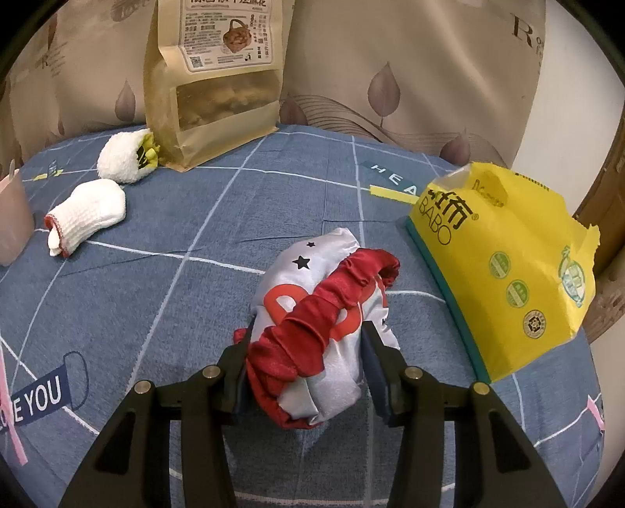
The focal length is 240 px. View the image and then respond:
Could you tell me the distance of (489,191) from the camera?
142 mm

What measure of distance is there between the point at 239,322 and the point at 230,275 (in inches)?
1.31

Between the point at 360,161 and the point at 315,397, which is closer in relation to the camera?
the point at 315,397

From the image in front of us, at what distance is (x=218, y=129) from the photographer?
0.22 metres

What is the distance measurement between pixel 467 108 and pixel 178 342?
458 mm

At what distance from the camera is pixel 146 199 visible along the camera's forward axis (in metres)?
0.18

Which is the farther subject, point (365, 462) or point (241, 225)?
point (241, 225)

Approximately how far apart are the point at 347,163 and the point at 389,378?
249 mm

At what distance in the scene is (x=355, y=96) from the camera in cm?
29.7

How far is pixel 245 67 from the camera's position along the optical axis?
199 millimetres

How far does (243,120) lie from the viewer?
9.67 inches

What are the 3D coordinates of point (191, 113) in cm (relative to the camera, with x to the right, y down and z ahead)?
(-11.9, -15.0, 18.1)

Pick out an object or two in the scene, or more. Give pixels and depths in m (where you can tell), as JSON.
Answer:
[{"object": "white sock", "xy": [88, 213]}, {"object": "white roll", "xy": [123, 156], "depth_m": 0.168}, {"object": "yellow bag", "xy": [504, 274], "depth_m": 0.105}, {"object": "tall brown paper pouch", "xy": [215, 82], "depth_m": 0.180}]

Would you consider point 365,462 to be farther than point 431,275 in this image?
No

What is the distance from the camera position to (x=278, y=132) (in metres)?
0.30

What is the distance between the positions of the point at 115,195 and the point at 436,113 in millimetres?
434

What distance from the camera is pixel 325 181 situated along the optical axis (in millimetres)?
230

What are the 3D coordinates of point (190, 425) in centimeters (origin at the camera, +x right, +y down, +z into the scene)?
(-3.3, 4.4, 4.9)
